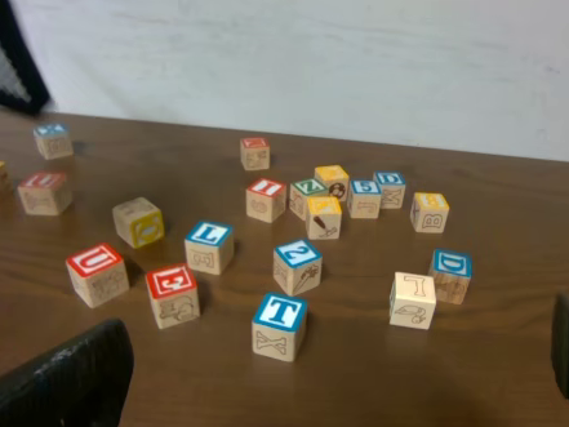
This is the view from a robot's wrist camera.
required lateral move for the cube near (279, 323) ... left
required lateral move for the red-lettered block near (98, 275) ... left
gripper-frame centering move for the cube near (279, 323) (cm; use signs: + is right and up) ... -4.0, -11.4
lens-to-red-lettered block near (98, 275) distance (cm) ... 29.8
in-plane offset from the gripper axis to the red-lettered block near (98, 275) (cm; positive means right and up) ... -17.3, -9.9
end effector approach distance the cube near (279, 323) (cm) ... 14.5
